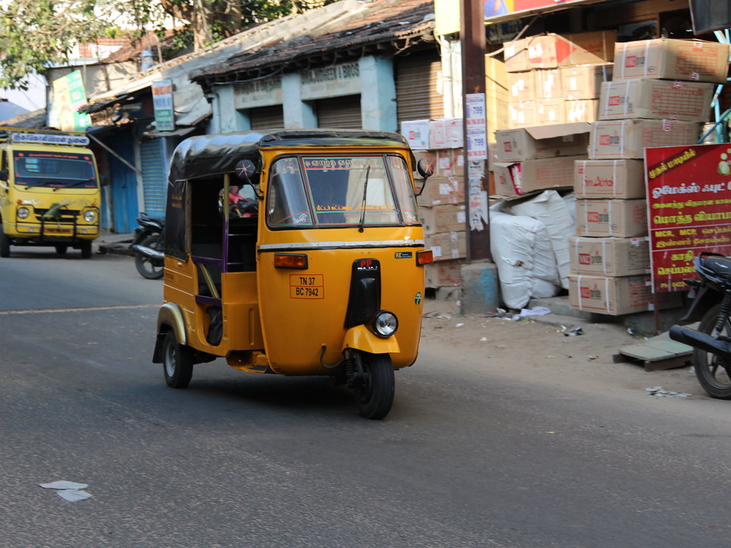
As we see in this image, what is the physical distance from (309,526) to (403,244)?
2653 millimetres

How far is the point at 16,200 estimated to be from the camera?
1980cm

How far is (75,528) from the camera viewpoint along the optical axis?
444cm

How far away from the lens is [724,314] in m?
7.33

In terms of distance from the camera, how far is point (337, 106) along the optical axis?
19198mm

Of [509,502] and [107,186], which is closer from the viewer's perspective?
[509,502]

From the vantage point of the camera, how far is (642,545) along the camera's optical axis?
4.20 metres

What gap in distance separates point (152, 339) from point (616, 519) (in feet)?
23.0

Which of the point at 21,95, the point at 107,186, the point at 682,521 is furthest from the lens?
the point at 21,95

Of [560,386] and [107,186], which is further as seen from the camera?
[107,186]

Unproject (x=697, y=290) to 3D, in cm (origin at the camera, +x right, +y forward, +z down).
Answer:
(289, 801, 14)

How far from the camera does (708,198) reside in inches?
375

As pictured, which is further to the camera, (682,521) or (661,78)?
(661,78)

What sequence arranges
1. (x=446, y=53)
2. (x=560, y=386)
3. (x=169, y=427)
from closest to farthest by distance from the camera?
(x=169, y=427) → (x=560, y=386) → (x=446, y=53)

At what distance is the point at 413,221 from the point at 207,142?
1.94 m

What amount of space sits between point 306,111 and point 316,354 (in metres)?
13.8

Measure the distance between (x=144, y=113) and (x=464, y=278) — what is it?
16.6m

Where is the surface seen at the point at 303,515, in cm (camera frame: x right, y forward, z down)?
(-31, 461, 120)

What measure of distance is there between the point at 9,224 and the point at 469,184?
1217 centimetres

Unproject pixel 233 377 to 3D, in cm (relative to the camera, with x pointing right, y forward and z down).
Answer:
(-123, 862, 96)

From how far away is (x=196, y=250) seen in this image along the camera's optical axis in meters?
8.02

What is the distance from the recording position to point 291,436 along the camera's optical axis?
20.2 feet

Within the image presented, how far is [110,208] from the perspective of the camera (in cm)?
2981
